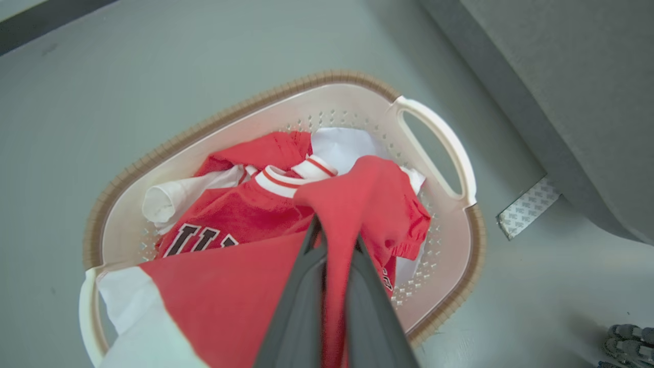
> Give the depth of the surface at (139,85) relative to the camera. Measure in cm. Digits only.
37.5
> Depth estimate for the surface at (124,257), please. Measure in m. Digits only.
0.209
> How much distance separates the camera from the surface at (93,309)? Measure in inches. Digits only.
6.6
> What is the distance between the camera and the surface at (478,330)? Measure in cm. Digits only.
34.7
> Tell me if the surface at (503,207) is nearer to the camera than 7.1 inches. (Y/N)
N.
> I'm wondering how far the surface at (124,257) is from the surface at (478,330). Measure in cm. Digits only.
43.6
